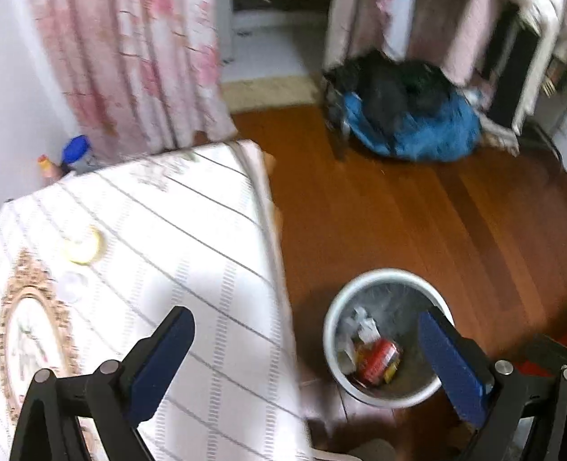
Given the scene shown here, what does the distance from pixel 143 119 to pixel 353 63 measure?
2.683ft

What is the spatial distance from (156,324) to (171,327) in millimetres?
211

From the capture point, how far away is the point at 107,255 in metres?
0.304

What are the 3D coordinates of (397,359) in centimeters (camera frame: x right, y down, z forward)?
(23.8, 27.6, 50.6)

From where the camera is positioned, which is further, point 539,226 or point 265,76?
point 265,76

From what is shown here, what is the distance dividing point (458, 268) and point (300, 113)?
2.865 feet

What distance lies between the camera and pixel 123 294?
0.279 m

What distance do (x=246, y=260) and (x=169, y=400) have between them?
17.7 centimetres

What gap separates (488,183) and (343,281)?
813mm

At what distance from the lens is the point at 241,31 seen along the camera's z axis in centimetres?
174.0

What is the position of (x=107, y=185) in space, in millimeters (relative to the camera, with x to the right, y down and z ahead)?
(-275, -68, 362)

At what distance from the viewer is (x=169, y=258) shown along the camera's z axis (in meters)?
0.304

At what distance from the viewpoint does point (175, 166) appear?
0.377 metres

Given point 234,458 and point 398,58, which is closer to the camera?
point 234,458

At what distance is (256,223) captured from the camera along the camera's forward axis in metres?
0.334

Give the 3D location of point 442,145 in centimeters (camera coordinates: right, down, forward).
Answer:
(56.7, -31.0, 84.2)

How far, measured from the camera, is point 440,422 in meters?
0.516

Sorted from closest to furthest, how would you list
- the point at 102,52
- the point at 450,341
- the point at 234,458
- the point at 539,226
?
the point at 450,341, the point at 234,458, the point at 102,52, the point at 539,226

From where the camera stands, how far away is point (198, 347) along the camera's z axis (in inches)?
10.01

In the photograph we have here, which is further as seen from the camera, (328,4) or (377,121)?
(328,4)

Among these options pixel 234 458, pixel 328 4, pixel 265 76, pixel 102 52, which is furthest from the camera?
pixel 328 4

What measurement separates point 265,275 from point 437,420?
0.661m

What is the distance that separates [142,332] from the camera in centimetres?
25.8
